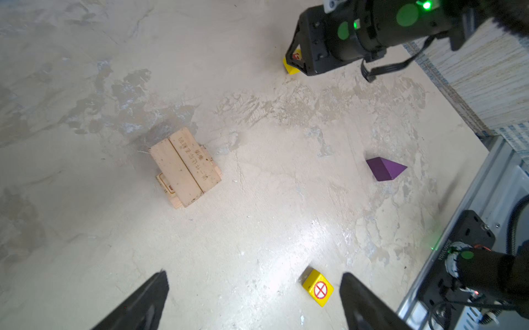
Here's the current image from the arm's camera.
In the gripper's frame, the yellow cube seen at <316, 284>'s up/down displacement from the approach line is 17 centimetres down.
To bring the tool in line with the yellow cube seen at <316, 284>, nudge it right.
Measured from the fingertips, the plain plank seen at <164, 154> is 16 centimetres away.
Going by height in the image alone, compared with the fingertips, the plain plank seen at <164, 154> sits higher.
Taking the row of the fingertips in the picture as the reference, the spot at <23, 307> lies below it.
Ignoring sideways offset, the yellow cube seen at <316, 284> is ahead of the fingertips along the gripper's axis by 9 centimetres.
